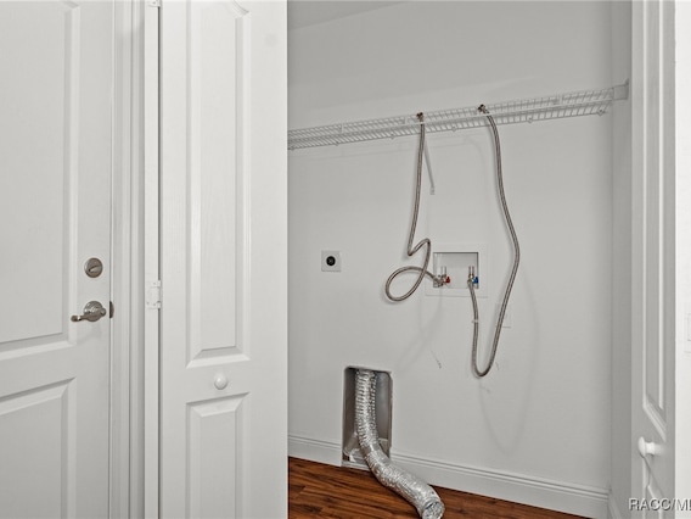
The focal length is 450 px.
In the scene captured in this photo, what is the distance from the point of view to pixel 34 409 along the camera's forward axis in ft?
3.66

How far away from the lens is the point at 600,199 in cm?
204

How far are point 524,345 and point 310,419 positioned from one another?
1269 mm

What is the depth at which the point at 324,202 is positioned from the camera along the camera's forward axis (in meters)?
2.60

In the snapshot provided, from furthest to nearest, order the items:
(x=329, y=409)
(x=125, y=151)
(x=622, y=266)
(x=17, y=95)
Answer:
(x=329, y=409), (x=622, y=266), (x=125, y=151), (x=17, y=95)

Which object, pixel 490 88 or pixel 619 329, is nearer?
pixel 619 329

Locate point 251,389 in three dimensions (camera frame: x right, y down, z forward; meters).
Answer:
(-0.29, 0.40, 1.37)

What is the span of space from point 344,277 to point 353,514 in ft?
3.87

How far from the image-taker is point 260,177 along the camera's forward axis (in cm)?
140

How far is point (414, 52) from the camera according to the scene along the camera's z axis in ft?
7.85

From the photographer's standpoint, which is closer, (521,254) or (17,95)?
(17,95)

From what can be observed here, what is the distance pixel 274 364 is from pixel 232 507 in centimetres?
44

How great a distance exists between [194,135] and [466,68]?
159cm

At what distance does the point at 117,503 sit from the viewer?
4.26 feet

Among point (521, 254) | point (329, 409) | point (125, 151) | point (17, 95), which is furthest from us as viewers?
point (329, 409)

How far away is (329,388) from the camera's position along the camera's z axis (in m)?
2.57

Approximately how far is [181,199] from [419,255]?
4.67 feet

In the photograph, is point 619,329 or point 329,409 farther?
point 329,409

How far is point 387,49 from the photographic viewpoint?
2.45 metres

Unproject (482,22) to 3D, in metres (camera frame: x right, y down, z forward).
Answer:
(0.68, -1.18, 2.25)

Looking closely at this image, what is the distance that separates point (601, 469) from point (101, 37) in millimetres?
2546

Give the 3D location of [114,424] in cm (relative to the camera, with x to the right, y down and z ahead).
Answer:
(-69, 49, 130)

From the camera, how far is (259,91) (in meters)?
1.40
